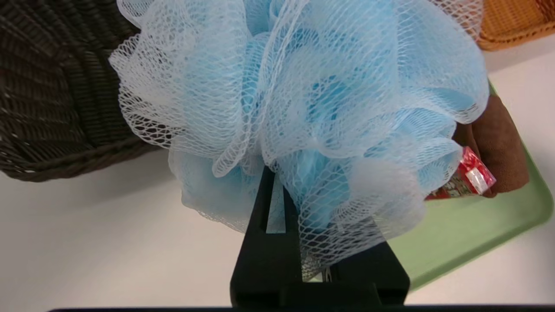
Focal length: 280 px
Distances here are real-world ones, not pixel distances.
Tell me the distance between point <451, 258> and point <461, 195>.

10.4 cm.

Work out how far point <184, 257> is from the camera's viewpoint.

31.0 cm.

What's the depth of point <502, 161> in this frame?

33.5 cm.

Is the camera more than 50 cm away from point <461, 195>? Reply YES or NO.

NO.

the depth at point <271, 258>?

9.3 cm.

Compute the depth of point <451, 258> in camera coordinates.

35.5 cm.

